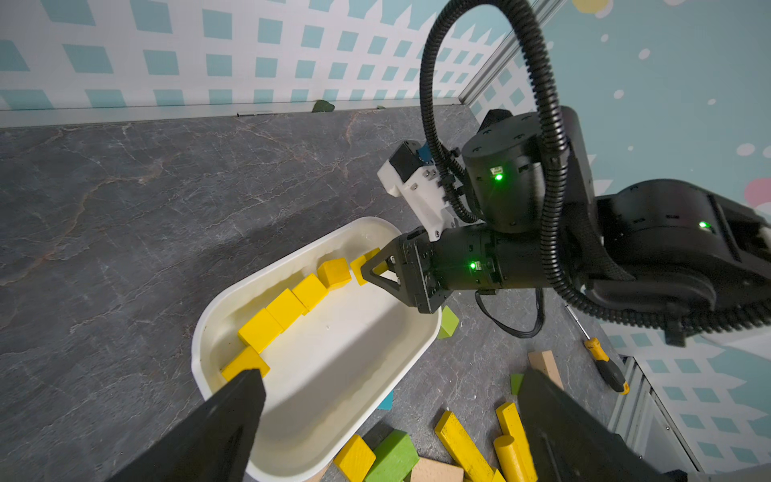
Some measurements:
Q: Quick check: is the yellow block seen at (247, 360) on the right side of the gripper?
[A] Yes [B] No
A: [B] No
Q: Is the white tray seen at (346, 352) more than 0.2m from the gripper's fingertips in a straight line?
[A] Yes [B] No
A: [A] Yes
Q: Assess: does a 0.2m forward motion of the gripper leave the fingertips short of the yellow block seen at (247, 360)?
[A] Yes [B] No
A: [B] No
